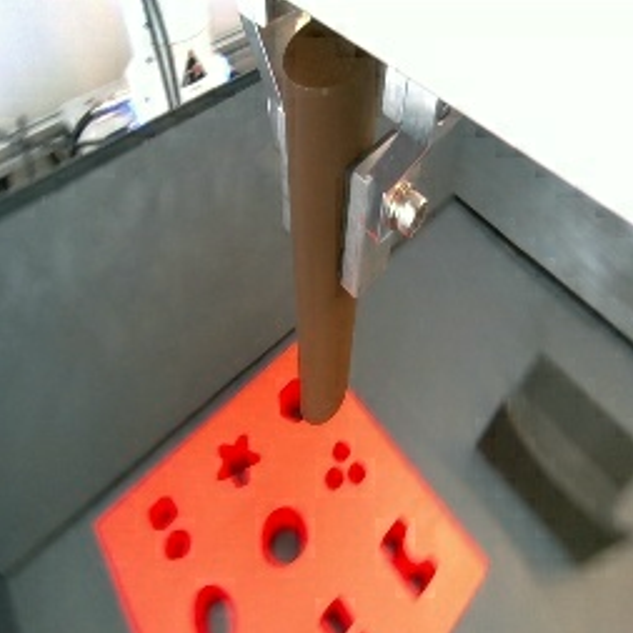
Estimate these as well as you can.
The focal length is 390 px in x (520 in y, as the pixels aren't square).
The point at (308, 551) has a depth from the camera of three hundred sixteen millimetres.
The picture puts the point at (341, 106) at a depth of one hundred six millimetres.
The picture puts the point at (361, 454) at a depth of three hundred fifty-five millimetres.
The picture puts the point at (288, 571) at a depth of three hundred eight millimetres.
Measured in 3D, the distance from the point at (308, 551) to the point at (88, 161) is three hundred thirty-four millimetres.
